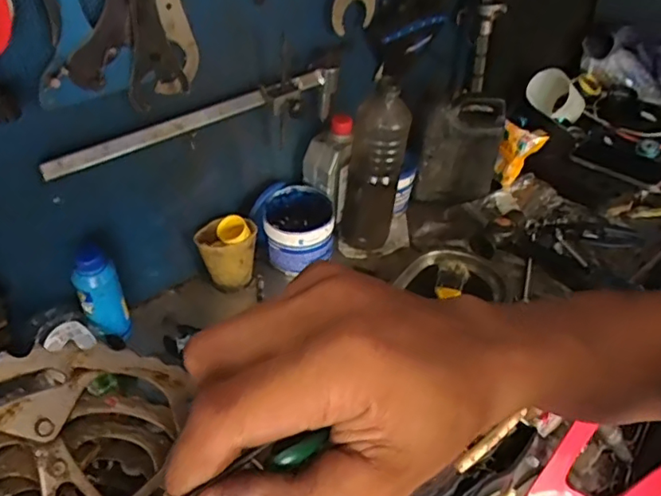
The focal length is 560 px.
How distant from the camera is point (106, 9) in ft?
1.75

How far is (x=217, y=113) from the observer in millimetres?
661

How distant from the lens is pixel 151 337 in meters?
0.75

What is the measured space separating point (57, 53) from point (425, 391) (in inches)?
19.45

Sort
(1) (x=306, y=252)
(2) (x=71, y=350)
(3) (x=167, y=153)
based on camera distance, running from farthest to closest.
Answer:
(1) (x=306, y=252)
(3) (x=167, y=153)
(2) (x=71, y=350)

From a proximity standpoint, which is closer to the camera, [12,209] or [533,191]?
[12,209]

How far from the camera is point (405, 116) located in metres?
0.74

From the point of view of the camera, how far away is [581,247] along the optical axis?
883mm

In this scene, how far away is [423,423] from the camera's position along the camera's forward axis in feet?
0.62

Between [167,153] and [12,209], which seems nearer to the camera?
[12,209]

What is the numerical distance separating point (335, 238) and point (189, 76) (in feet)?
1.15

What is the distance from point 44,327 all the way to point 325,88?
478 mm

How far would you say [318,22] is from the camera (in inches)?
28.75

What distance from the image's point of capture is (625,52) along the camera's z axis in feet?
3.59

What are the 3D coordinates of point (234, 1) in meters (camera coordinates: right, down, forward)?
(-0.111, -0.286, 0.649)

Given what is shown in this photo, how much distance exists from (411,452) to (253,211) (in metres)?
0.67

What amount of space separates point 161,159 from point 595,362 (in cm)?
53.4

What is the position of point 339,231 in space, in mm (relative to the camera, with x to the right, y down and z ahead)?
(14, -26, 876)

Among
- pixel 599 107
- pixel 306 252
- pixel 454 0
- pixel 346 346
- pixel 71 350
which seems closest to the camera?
pixel 346 346

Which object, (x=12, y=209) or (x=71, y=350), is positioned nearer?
(x=71, y=350)

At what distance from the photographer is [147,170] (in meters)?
0.66

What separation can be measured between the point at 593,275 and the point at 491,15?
46.1 centimetres

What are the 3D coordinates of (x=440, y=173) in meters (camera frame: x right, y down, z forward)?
(0.184, -0.124, 0.933)
